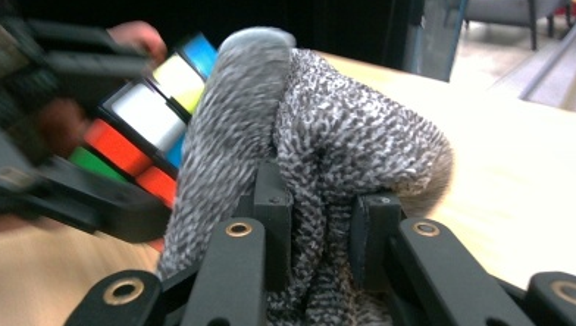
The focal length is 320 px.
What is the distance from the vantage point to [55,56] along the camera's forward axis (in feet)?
0.48

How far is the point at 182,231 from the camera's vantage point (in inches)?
3.49

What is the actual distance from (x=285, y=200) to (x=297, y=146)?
1.4cm

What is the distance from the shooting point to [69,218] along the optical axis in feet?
0.34

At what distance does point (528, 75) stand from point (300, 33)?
5.434ft

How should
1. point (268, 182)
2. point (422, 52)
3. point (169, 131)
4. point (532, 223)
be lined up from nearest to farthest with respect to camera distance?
point (268, 182), point (169, 131), point (532, 223), point (422, 52)

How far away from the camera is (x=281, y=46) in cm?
10.0

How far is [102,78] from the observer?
0.14 m

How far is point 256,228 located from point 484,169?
31.4 centimetres

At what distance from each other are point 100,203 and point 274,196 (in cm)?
5.9

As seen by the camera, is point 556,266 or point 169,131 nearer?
point 169,131

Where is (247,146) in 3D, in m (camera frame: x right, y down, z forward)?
(-0.012, -0.005, 0.095)

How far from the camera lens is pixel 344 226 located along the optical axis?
0.280ft

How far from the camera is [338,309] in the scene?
0.283 feet

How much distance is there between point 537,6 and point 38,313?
319.0cm

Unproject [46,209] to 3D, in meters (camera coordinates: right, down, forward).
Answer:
(-0.077, 0.015, 0.101)

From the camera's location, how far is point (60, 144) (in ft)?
0.55

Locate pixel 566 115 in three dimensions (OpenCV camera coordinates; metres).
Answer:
(0.342, -0.059, 0.390)

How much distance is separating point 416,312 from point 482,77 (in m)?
2.45

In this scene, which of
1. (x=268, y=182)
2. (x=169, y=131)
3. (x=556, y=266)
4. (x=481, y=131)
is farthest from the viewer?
(x=481, y=131)

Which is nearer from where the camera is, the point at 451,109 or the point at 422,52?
the point at 451,109

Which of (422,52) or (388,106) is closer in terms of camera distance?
(388,106)

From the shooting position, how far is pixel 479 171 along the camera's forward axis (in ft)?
1.01
